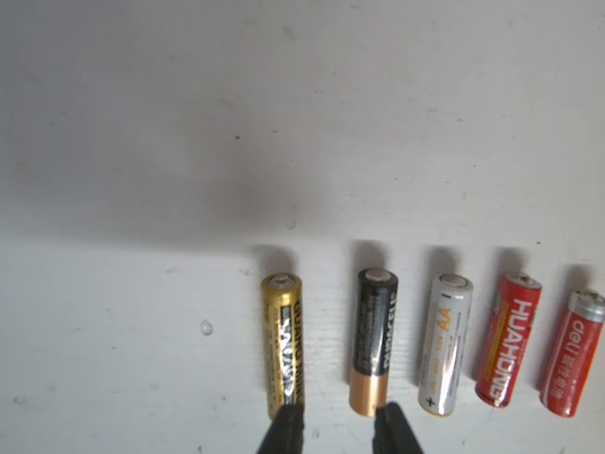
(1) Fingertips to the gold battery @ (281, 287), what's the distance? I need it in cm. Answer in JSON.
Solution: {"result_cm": 4.1}
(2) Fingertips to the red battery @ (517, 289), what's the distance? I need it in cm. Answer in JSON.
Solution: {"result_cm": 7.7}
